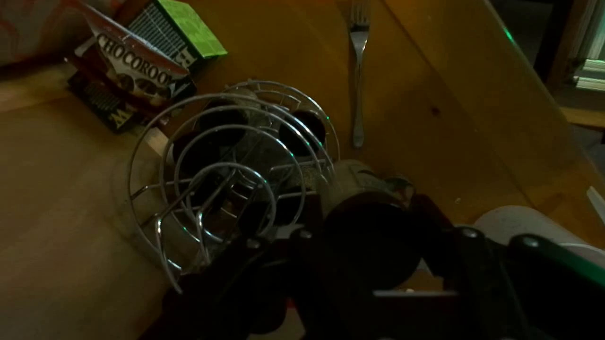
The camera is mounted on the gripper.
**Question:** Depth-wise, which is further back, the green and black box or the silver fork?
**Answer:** the silver fork

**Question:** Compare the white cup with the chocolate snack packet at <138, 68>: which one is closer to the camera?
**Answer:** the chocolate snack packet

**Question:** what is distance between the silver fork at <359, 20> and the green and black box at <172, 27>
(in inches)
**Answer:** 7.8 in

